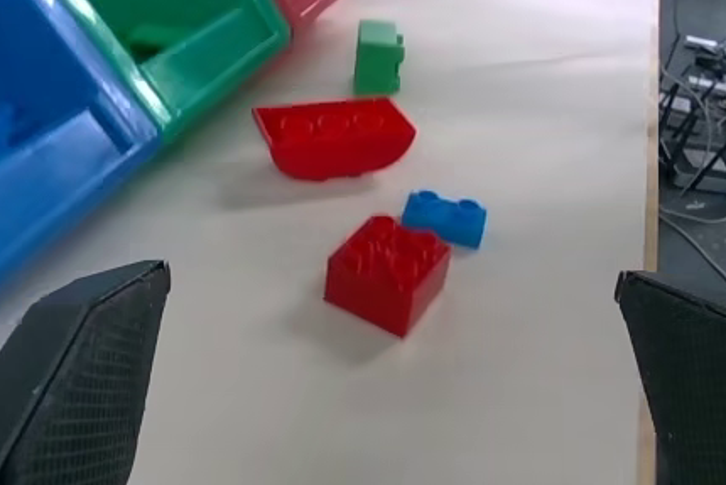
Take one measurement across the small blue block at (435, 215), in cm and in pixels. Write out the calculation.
Actual span ≈ 3.0 cm
Edges: (406, 208), (484, 227)
Span in the image = √((484 - 406)² + (227 - 208)²) = 80 px
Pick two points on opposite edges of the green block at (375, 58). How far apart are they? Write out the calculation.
Actual span ≈ 2.4 cm
Edges: (357, 58), (404, 58)
Span in the image = 404 - 357 = 47 px
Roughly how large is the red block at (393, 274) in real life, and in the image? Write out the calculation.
Actual span ≈ 3.5 cm
Edges: (339, 247), (434, 295)
Span in the image = √((434 - 339)² + (295 - 247)²) = 106 px
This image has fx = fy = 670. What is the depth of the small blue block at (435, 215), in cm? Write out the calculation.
Depth = focal length · actual span / span in the image = 670 · 3.0 / 80 = 25.1 cm
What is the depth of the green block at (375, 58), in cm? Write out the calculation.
Depth = focal length · actual span / span in the image = 670 · 2.4 / 47 = 34.2 cm
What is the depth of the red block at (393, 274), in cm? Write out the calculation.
Depth = focal length · actual span / span in the image = 670 · 3.5 / 106 = 22.1 cm
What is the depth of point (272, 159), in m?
0.271
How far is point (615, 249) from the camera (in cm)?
25.0
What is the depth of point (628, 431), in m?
0.185
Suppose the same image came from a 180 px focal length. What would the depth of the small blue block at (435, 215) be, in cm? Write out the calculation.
Depth = focal length · actual span / span in the image = 180 · 3.0 / 80 = 6.8 cm
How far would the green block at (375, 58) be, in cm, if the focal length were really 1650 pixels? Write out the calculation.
Depth = focal length · actual span / span in the image = 1650 · 2.4 / 47 = 84.3 cm
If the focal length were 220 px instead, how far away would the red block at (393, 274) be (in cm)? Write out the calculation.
Depth = focal length · actual span / span in the image = 220 · 3.5 / 106 = 7.3 cm
